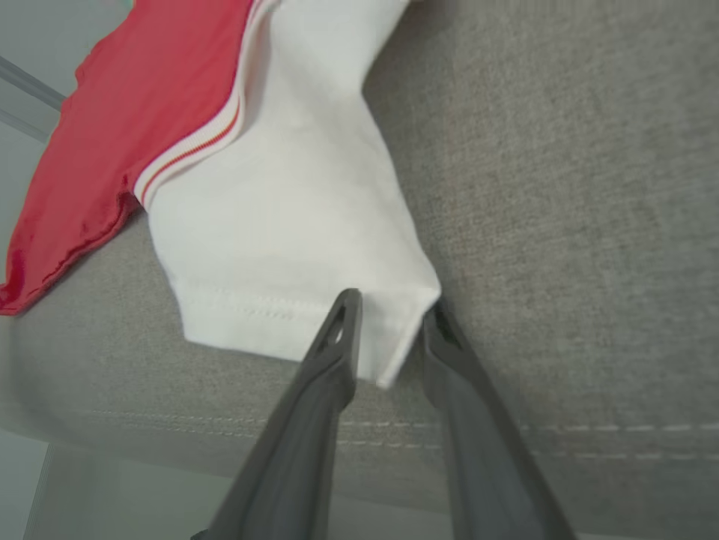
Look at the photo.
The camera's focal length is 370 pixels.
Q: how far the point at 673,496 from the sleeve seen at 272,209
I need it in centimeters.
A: 11.6
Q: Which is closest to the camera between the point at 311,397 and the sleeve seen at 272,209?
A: point at 311,397
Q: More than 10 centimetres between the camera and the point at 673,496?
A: No.
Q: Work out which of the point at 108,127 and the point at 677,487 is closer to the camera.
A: point at 677,487
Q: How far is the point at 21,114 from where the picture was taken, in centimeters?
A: 86.2
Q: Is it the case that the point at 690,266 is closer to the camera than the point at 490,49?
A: Yes.
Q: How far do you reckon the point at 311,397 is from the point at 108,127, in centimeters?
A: 26.9
